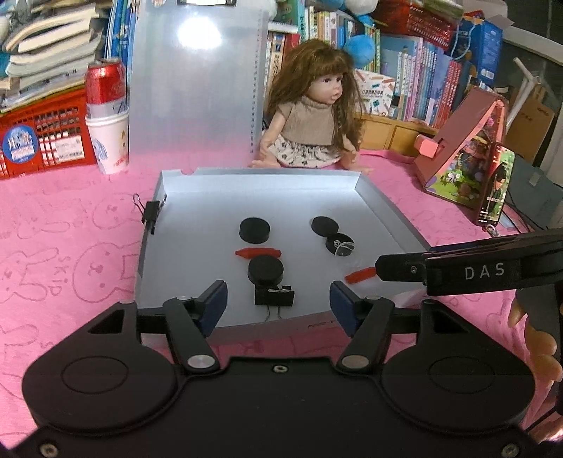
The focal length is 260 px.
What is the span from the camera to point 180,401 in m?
0.044

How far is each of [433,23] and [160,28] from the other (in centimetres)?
63.2

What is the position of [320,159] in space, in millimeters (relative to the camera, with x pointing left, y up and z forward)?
(-74, 115, 475)

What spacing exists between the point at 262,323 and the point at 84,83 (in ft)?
1.390

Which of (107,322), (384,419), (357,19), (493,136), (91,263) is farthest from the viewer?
(357,19)

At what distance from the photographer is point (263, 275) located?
235 millimetres

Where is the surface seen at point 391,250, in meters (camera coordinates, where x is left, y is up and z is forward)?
(-0.138, -0.036, 0.306)

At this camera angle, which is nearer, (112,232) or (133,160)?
(112,232)

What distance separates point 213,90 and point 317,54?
0.578 feet

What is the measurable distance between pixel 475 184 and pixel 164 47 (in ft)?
2.062

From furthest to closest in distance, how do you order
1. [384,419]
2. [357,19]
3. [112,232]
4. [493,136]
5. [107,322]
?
[357,19], [493,136], [112,232], [107,322], [384,419]

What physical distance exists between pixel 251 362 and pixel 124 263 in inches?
8.85

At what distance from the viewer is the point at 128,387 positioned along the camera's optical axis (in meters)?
0.044

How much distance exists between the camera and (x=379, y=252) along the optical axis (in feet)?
0.985

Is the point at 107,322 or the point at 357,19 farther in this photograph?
the point at 357,19

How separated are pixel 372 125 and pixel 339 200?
277mm

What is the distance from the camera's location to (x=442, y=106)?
1.971 ft

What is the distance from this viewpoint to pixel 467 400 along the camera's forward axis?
0.036 metres

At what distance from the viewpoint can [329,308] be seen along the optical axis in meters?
0.228

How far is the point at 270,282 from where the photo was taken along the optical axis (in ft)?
0.765

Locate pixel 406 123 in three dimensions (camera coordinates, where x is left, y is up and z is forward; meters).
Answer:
(-0.313, 0.244, 0.565)

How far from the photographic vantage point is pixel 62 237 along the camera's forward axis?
0.770 ft
